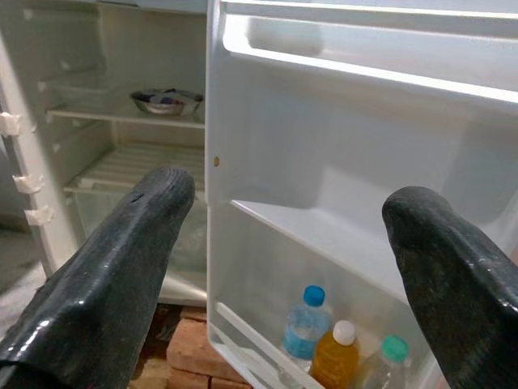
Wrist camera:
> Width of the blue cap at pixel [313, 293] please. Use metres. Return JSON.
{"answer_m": 0.03}
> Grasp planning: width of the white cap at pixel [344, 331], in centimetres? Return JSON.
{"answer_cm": 3}
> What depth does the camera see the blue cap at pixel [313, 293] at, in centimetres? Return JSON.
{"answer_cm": 46}
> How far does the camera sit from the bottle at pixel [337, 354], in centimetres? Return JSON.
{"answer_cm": 44}
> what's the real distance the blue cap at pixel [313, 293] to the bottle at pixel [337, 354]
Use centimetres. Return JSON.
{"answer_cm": 8}
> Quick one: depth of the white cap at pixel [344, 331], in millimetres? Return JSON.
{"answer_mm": 436}
